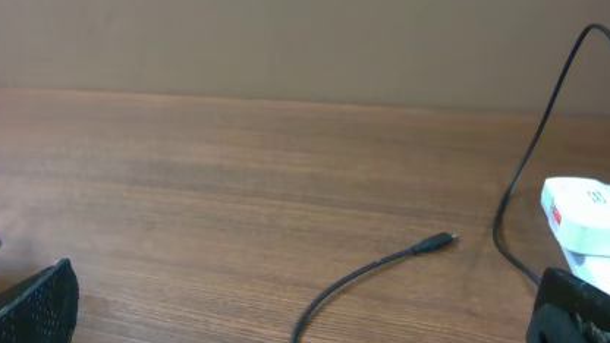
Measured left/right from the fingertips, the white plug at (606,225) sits 197 millimetres right.
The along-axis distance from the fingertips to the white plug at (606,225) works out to 183 millimetres.
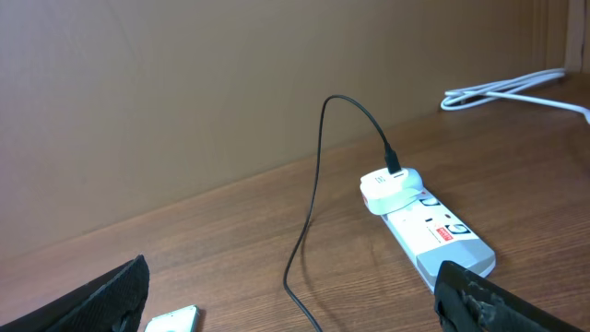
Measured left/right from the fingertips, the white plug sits 110 millimetres right.
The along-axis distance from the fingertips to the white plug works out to 225 millimetres.
